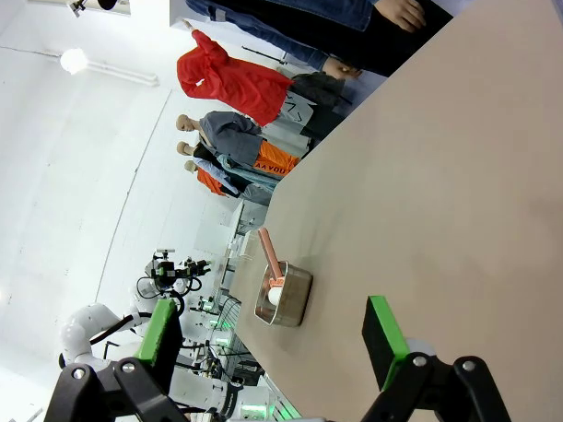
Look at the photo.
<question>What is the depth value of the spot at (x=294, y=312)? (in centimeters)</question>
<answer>59.2 cm.</answer>
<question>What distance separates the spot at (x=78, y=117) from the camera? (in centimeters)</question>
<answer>339.1 cm.</answer>
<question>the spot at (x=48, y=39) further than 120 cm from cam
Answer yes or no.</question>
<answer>Yes.</answer>
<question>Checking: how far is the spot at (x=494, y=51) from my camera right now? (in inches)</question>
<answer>11.5 in.</answer>
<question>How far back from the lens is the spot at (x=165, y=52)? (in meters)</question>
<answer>3.225 m.</answer>
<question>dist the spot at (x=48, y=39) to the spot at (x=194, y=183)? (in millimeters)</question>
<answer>2693 mm.</answer>
